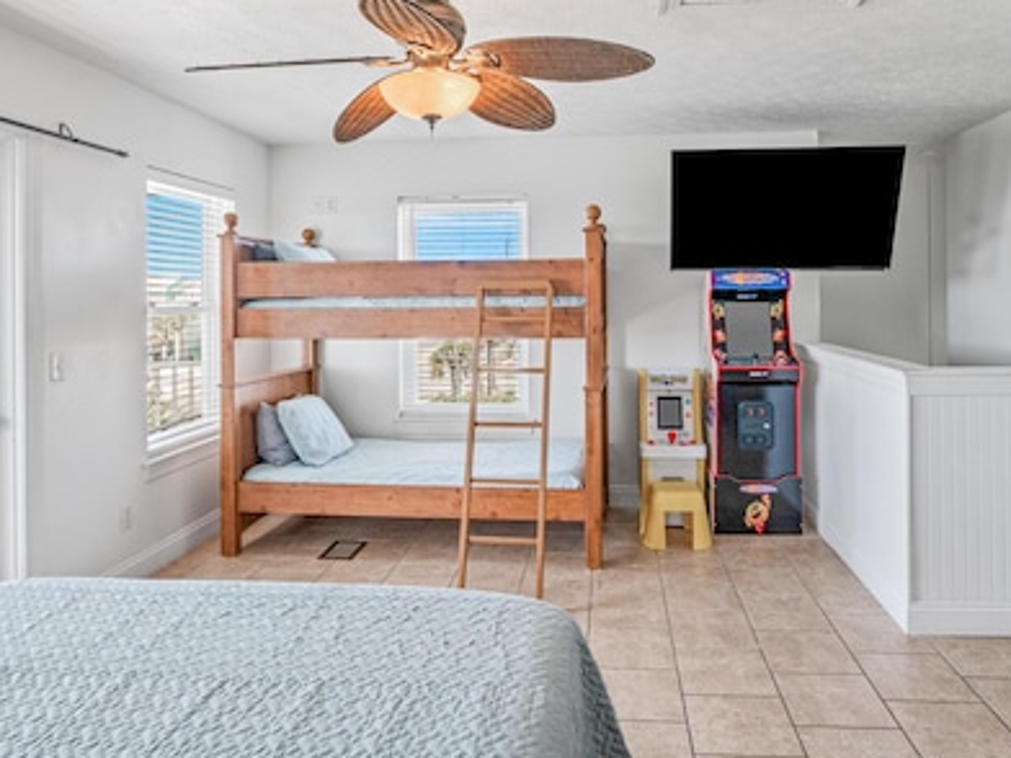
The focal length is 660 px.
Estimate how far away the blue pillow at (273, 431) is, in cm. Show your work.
Edge pixels: (260, 402), (286, 465)
Actual size ≈ 39.1 cm
Size in the image = √((286 − 260)² + (465 − 402)²) = 68 px
Distance = focal length × actual size ÷ size in the image = 660 × 39.1 ÷ 68 = 379.5 cm
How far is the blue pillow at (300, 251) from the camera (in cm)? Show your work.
Edge pixels: (272, 249), (336, 259)
Actual size ≈ 38.4 cm
Size in the image = √((336 − 272)² + (259 − 249)²) = 65 px
Distance = focal length × actual size ÷ size in the image = 660 × 38.4 ÷ 65 = 389.9 cm
